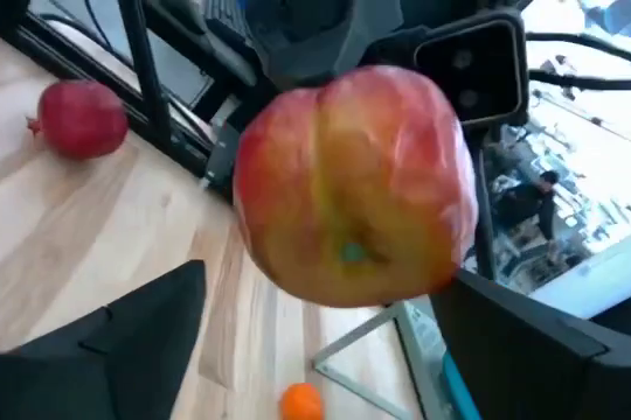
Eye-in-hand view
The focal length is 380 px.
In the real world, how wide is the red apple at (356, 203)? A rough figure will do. 56 millimetres.
